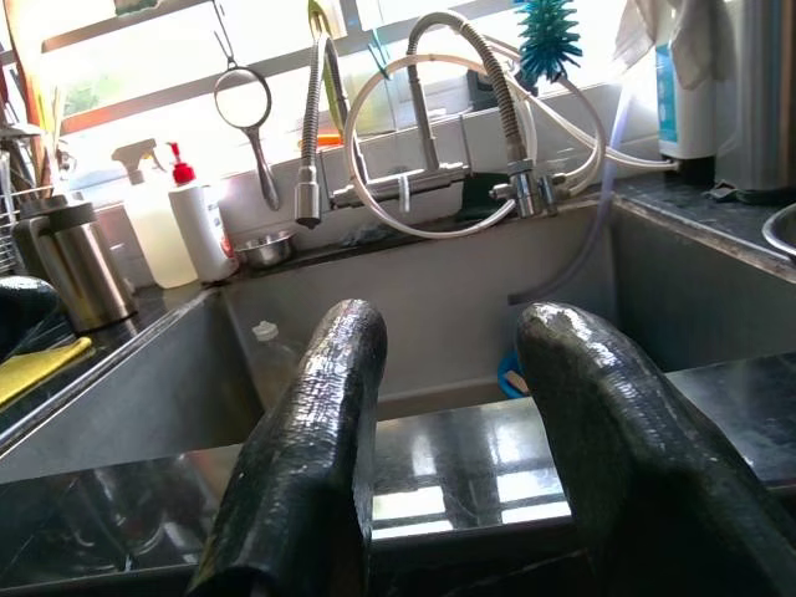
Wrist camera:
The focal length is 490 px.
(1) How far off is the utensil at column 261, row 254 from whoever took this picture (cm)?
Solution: 67.0 cm.
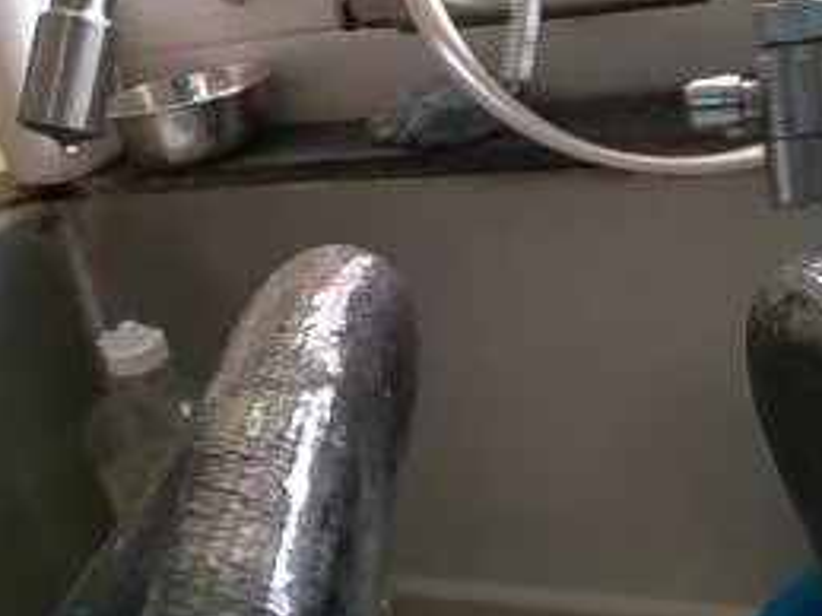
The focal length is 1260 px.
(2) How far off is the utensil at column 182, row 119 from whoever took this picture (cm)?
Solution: 60.1 cm.
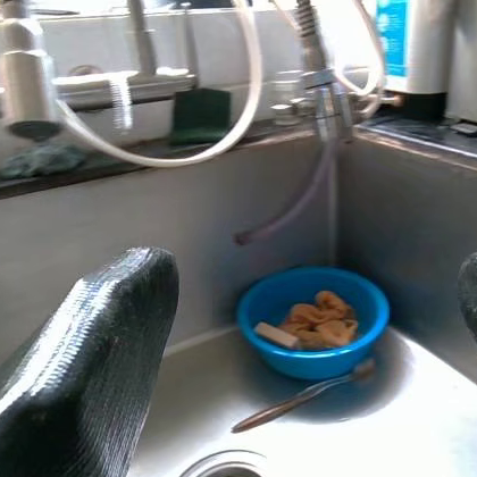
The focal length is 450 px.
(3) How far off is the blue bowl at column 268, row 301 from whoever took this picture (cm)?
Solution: 54.8 cm.
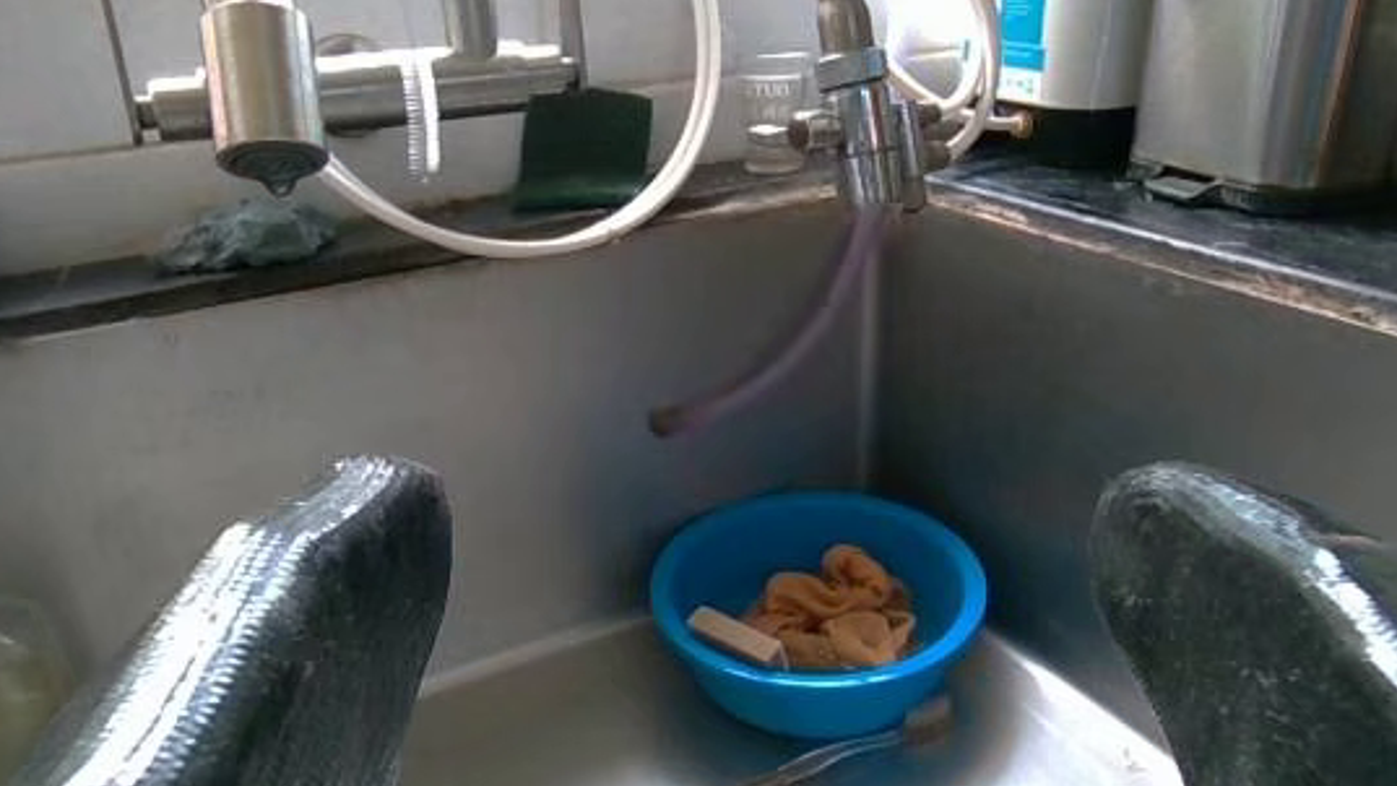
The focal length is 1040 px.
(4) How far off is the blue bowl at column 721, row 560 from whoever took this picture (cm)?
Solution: 56.7 cm.
